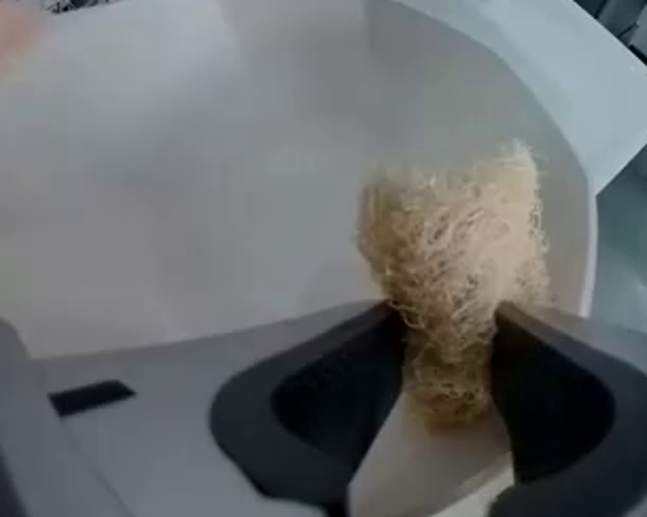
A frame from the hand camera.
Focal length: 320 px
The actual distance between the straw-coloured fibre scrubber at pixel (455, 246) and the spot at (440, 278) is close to 1.1 centimetres.
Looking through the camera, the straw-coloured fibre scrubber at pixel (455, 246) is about 9.1 centimetres away.
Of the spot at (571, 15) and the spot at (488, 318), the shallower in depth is the spot at (488, 318).
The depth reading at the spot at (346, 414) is 9.6 centimetres.
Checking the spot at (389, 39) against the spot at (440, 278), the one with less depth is the spot at (440, 278).
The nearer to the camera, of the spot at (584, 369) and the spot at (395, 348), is the spot at (584, 369).
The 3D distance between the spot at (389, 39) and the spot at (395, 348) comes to 21.2 centimetres.
